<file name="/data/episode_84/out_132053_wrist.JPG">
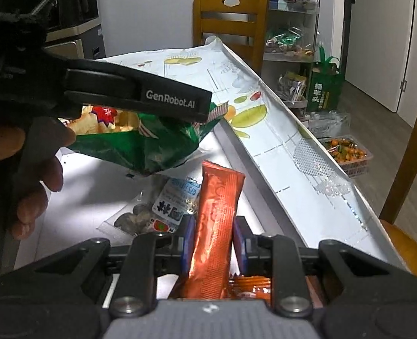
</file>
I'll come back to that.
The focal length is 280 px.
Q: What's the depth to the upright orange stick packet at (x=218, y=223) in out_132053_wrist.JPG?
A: around 13.3 centimeters
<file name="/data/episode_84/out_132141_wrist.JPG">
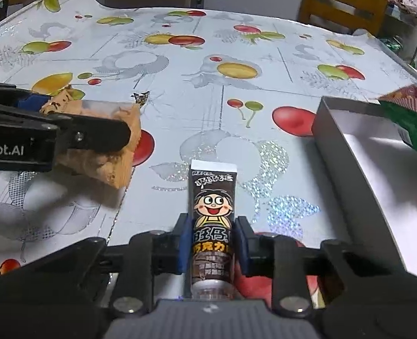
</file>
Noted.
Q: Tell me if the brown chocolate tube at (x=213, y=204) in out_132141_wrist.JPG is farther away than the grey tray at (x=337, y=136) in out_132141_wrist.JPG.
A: no
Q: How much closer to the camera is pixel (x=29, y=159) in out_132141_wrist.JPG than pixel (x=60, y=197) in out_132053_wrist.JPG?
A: 16.0 centimeters
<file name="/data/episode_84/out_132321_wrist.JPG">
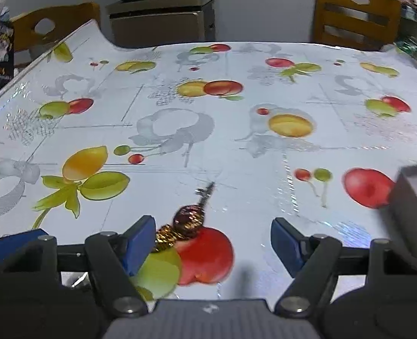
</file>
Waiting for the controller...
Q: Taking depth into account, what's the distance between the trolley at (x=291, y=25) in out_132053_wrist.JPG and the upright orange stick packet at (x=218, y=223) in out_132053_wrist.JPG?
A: around 147.7 centimeters
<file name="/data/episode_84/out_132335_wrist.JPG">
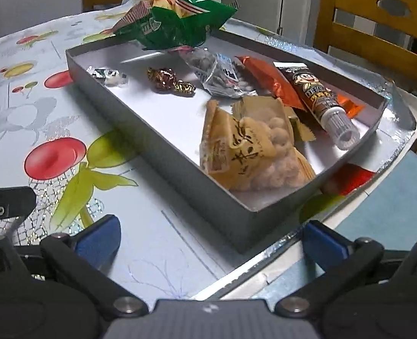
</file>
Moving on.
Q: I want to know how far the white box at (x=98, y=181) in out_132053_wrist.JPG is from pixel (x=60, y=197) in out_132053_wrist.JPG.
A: around 4.3 centimeters
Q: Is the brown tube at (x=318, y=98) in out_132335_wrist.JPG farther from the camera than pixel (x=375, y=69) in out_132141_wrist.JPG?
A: no
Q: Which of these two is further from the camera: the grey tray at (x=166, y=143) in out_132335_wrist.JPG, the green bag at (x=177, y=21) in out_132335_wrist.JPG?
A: the green bag
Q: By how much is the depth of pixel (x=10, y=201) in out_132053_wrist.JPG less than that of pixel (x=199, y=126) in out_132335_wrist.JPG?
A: 12.5 centimeters
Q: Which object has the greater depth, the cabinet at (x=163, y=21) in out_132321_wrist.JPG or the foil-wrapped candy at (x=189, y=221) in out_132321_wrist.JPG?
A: the cabinet
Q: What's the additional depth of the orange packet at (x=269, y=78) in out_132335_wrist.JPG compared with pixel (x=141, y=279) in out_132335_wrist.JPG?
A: around 10.4 centimeters
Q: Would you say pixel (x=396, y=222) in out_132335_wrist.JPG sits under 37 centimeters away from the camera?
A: yes
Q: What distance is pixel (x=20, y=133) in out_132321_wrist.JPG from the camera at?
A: around 34.5 centimeters
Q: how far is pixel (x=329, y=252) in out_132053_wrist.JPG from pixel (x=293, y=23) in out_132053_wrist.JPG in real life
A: around 150.9 centimeters
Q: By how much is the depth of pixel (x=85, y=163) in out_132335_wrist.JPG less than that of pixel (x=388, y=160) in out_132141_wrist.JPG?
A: 3.3 centimeters
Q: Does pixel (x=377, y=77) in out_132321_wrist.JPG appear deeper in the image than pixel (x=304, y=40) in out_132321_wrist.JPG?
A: no
